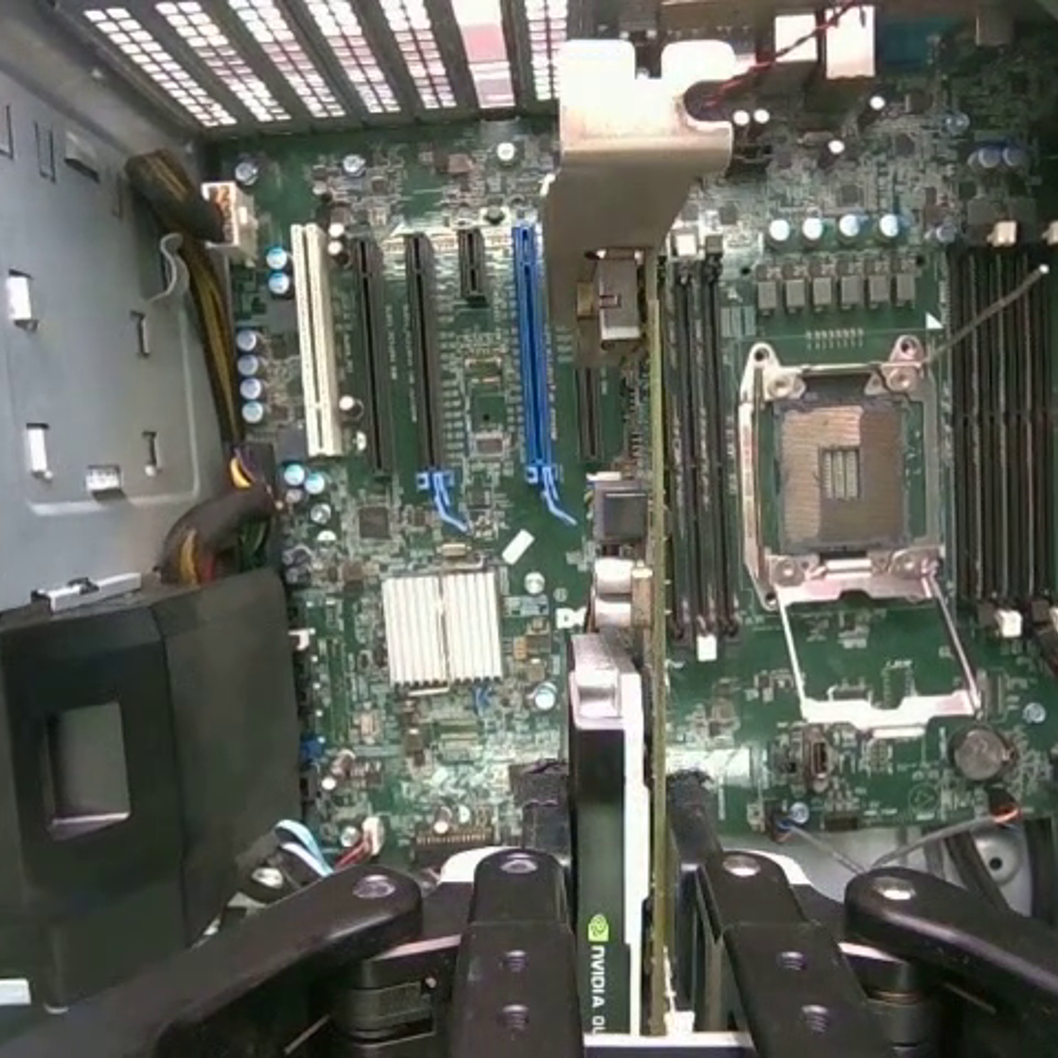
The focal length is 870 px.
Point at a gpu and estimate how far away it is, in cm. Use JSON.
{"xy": [607, 750], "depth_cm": 13.3}
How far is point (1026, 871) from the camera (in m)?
0.37
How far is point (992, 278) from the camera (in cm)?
32.7
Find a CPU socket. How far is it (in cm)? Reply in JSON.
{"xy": [851, 463], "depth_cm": 33.4}
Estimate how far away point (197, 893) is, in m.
0.24
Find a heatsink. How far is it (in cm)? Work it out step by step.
Location: (444, 629)
Endpoints: (386, 630), (498, 624)
Size in the image = √((498 - 386)² + (630 - 624)²) = 112 px
True size ≈ 4.4 cm
Depth = focal length · true size / size in the image = 870 · 4.4 / 112 = 34.2 cm
